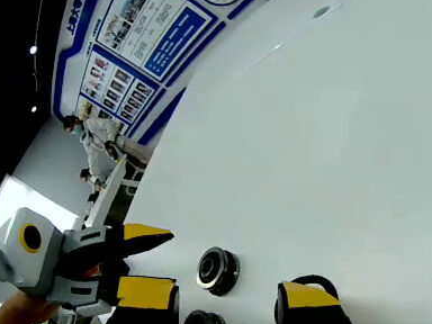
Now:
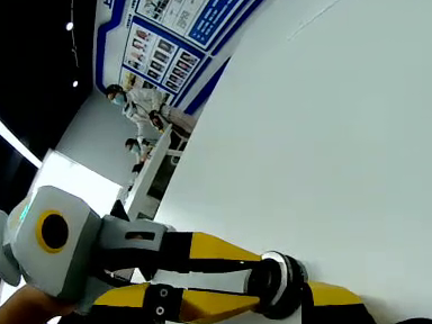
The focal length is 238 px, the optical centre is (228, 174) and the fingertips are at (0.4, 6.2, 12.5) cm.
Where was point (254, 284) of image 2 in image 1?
[203, 270]
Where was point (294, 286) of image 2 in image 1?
[229, 271]
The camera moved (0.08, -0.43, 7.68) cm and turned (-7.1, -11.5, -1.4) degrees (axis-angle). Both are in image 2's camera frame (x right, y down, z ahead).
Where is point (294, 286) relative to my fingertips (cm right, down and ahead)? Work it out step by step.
Match in image 1: (229, 271)
Lens distortion: too large to triangulate
Estimated depth ≈ 12.2 cm
Right of the camera ≈ 3.8 cm
Down from the camera ≈ 6.5 cm
From the fingertips = (right, down, depth) - fingertips = (3.8, 6.5, 12.2) - (0.4, 6.2, 12.5) = (3.4, 0.3, -0.3) cm
Would the fingertips close on that exact spot? maybe
